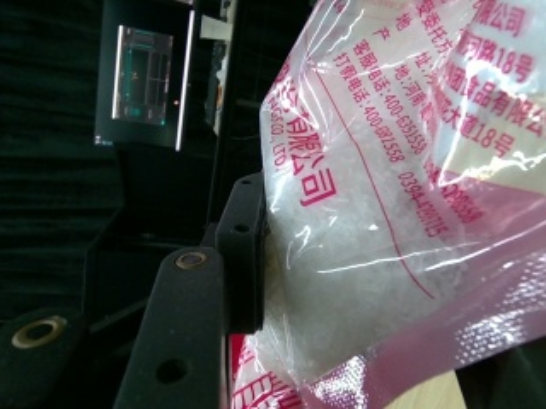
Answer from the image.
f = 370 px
<question>Am I right that the spot at (195, 96) is closer to the camera than the spot at (388, 307), or not?
(A) Yes (B) No</question>
<answer>(B)</answer>
<question>Do you think the spot at (297, 222) or the spot at (41, 280) is closer to the camera?
(A) the spot at (41, 280) (B) the spot at (297, 222)</question>
<answer>(B)</answer>
<question>Identify whichever of the spot at (55, 218) and the spot at (354, 251) lies farther from the camera.
(A) the spot at (354, 251) (B) the spot at (55, 218)</question>
<answer>(B)</answer>
<question>I'd like the distance from the camera to the spot at (14, 133).
(A) 217 cm (B) 316 cm</question>
<answer>(A)</answer>
<question>How far is the spot at (41, 280) to the spot at (354, 251)?
(A) 603 cm (B) 275 cm</question>
<answer>(B)</answer>
<question>How long would a straight line from the spot at (388, 307) to the spot at (14, 133) be?
(A) 159 cm (B) 422 cm (C) 259 cm (D) 688 cm</question>
<answer>(C)</answer>
